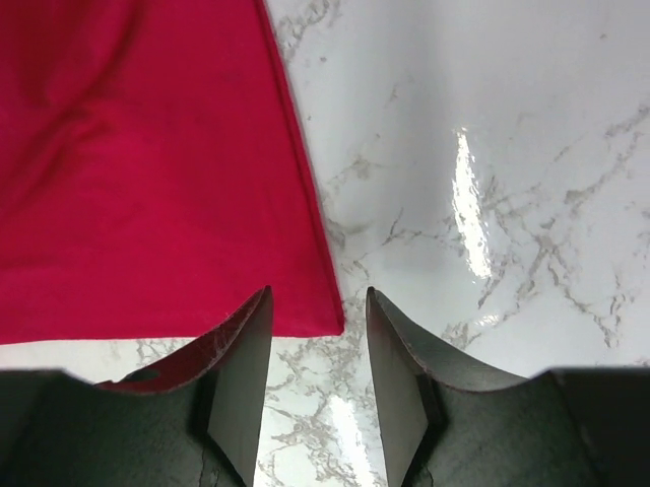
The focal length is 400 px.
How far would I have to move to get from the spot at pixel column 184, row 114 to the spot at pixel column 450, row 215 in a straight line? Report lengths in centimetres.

around 11.2 centimeters

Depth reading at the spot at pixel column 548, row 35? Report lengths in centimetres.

around 12.7 centimeters

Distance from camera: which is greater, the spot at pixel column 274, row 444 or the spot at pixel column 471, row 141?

the spot at pixel column 274, row 444

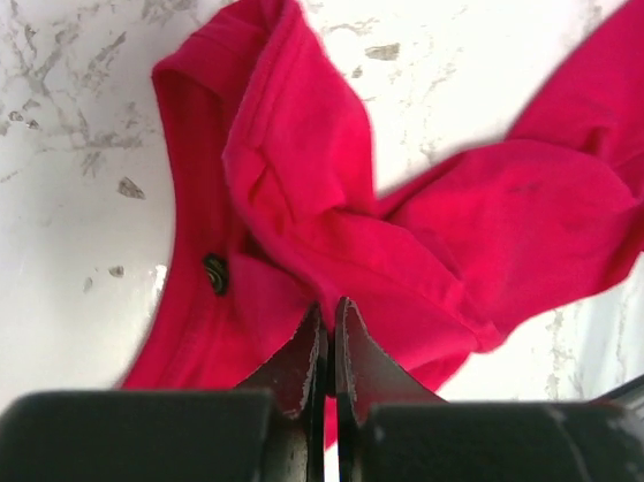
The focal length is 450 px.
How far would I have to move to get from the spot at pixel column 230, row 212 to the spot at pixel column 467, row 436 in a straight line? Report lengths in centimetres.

around 17.1 centimeters

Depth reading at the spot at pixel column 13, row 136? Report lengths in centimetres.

around 15.7 centimeters

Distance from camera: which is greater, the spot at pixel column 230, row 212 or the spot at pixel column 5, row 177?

the spot at pixel column 230, row 212

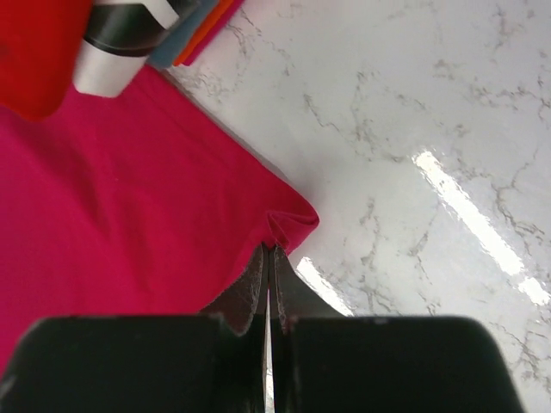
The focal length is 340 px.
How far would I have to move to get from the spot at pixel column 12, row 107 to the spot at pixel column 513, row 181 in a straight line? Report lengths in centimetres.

around 23.1 centimeters

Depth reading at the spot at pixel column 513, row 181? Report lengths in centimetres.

around 17.0 centimeters

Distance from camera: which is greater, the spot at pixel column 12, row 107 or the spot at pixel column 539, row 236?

the spot at pixel column 539, row 236

